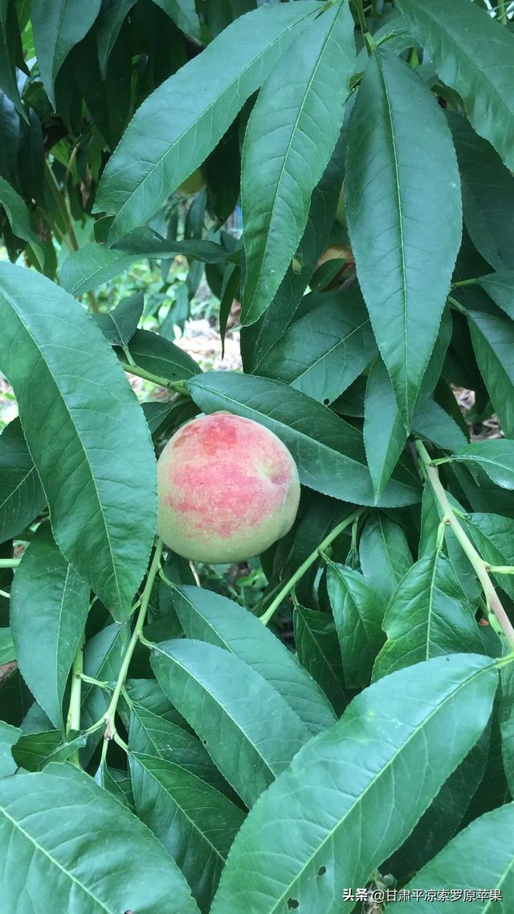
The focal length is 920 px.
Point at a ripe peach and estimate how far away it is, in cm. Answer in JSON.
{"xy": [225, 489], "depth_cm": 39.1}
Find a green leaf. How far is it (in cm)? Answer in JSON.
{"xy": [395, 220], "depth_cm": 37.1}
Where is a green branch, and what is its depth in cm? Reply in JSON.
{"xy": [132, 647], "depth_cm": 37.5}
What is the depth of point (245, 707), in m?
0.342
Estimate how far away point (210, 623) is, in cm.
38.1
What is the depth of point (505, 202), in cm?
43.9
